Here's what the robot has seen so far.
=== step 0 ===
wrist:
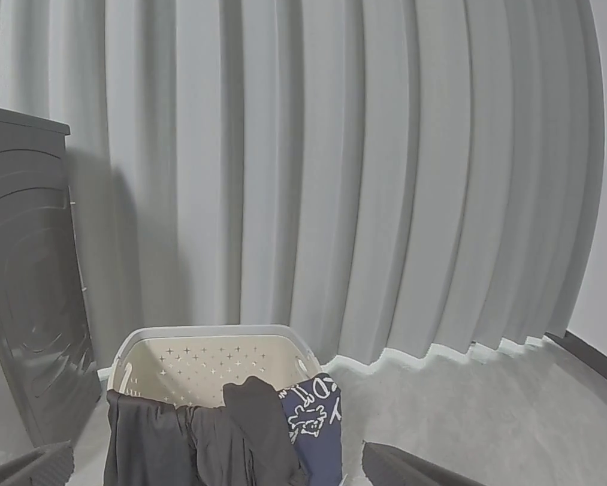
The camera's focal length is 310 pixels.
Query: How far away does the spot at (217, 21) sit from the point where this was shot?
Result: Somewhere near 78.6 cm.
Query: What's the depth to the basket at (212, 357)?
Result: About 67.5 cm from the camera.
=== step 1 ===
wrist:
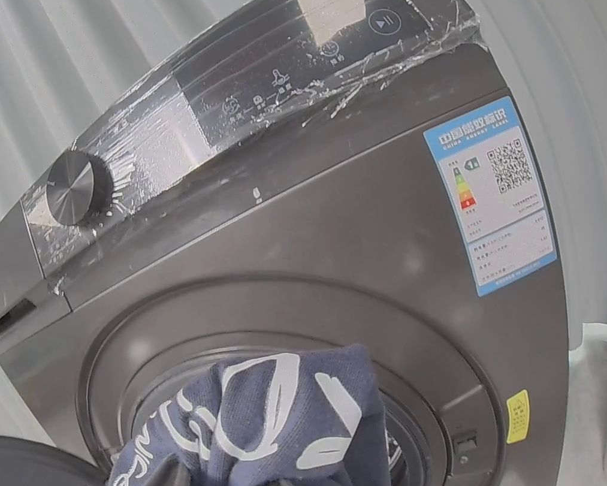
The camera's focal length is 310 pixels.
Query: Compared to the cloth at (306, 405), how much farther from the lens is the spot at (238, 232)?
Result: Something like 13.4 cm.
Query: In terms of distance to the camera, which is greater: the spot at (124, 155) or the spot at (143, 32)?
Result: That's the spot at (143, 32).
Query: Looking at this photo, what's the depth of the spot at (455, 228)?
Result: 20.1 cm or so.
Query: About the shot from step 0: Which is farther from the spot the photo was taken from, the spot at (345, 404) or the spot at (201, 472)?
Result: Probably the spot at (345, 404).
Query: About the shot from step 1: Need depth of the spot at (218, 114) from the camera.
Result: 18.8 cm or so.
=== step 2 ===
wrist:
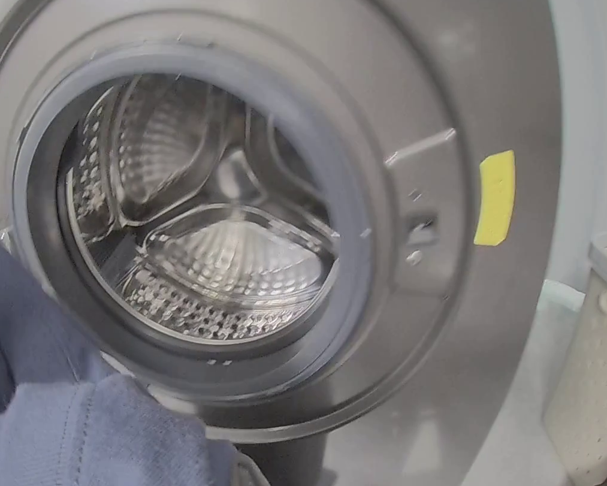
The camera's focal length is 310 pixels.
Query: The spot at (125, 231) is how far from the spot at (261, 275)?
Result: The distance is about 27.6 cm.
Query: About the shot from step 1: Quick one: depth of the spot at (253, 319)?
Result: The spot at (253, 319) sits about 23.0 cm away.
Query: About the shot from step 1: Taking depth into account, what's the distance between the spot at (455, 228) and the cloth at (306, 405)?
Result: They're about 16.7 cm apart.
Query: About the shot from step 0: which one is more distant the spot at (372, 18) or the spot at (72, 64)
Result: The spot at (372, 18) is more distant.
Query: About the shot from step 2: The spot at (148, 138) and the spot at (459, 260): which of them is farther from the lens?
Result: Looks like the spot at (148, 138).
